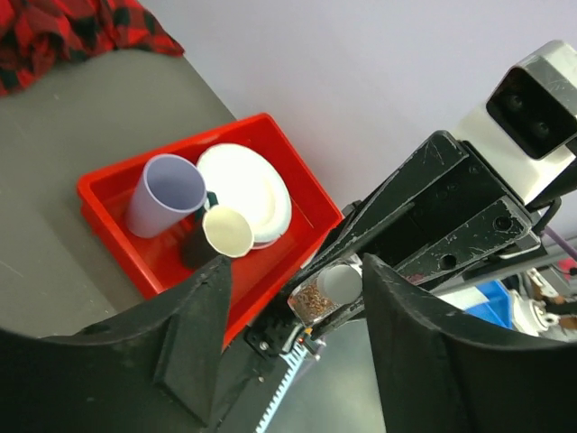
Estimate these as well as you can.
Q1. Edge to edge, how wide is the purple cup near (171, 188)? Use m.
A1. 0.080

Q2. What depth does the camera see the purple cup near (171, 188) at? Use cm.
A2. 52.6

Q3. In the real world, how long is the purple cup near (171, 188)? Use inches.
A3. 4.8

